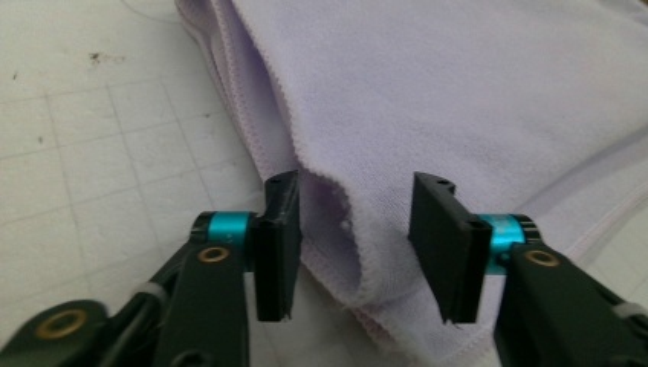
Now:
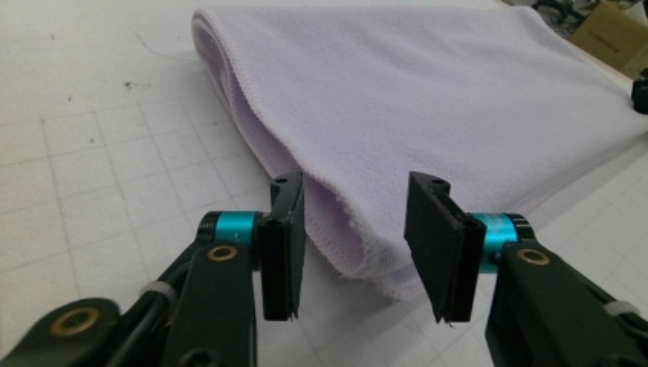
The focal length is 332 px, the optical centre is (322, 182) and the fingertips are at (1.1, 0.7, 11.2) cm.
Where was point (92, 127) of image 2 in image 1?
[42, 119]
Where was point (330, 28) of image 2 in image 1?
out of view
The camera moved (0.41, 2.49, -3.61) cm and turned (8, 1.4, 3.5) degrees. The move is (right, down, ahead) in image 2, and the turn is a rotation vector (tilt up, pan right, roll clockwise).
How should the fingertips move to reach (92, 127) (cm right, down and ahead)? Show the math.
Match in image 1: (42, 119)
Lens distortion: small
Without the rotation = (42, 119) rotated by (-8, -1.4, -3.5) degrees = (30, 183)
Shift in x = 30 - 92 = -62 px
Pixels from centre = 30 - 322 = -292 px
Depth = (focal length * move right - pixels from centre * move ahead) / shift = (332 * 0.41 - (-292) * (-3.61)) / (-62) = (136.12 - 1054.12) / (-62) = -918 / (-62) = 14.8 cm
Right of the camera = (x - centre x) * depth / focal length = (92 - 322) * 14.8 / 332 = -10.3 cm
Down from the camera = (y - centre y) * depth / focal length = (127 - 182) * 14.8 / 332 = -2.5 cm
Offset = (right, down, depth) - fingertips = (-10.3, -2.5, 14.8) - (1.1, 0.7, 11.2) = (-11.4, -3.2, 3.6) cm
Between the fingers? no
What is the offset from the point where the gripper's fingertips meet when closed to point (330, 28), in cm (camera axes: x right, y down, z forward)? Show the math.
Match in image 1: out of view, so can't triangulate
Depth by eye: about 22.3 cm
Right of the camera = (x - centre x) * depth / focal length = (330 - 322) * 22.3 / 332 = 0.5 cm
Down from the camera = (y - centre y) * depth / focal length = (28 - 182) * 22.3 / 332 = -10.3 cm
Offset = (right, down, depth) - fingertips = (0.5, -10.3, 22.3) - (1.1, 0.7, 11.2) = (-0.6, -11.0, 11.1) cm
Between the fingers? no
